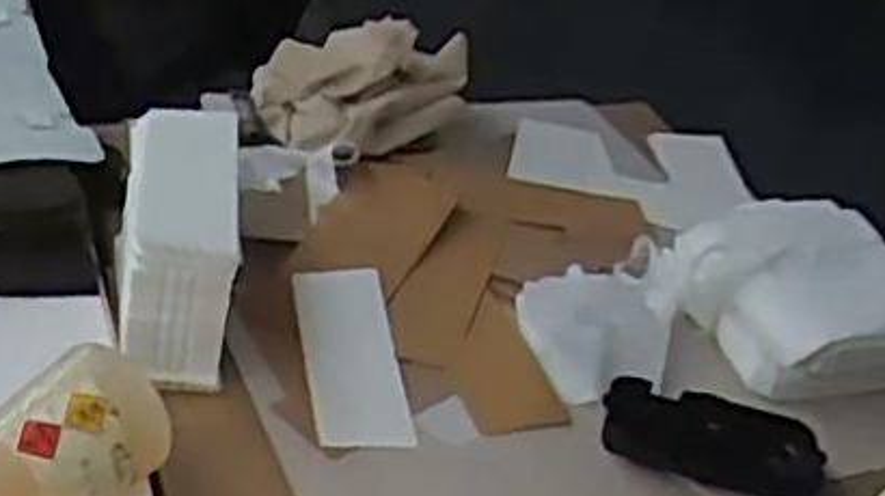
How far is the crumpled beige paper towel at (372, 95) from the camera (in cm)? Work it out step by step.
Edges: (255, 114), (468, 65)
Physical size ~ 15.7 cm
Size in the image = sqrt((468 - 255)**2 + (114 - 65)**2) = 219 px
Focal length ~ 1260 px
Distance from the camera = focal length * physical size / size in the image = 1260 * 15.7 / 219 = 90.3 cm
